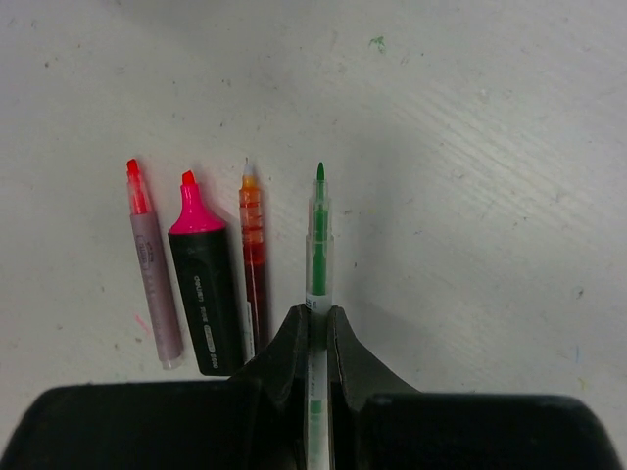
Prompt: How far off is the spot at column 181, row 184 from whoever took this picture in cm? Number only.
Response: 17.2

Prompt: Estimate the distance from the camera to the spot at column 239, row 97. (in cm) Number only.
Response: 16.9

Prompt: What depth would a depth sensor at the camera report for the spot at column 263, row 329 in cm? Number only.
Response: 18.4

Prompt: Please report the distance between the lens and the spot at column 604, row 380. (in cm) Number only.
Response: 16.3

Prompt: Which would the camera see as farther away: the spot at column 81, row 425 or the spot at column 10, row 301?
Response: spot at column 10, row 301

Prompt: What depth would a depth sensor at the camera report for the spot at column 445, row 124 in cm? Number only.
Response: 15.5

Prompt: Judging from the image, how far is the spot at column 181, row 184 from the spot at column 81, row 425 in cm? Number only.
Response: 15.1

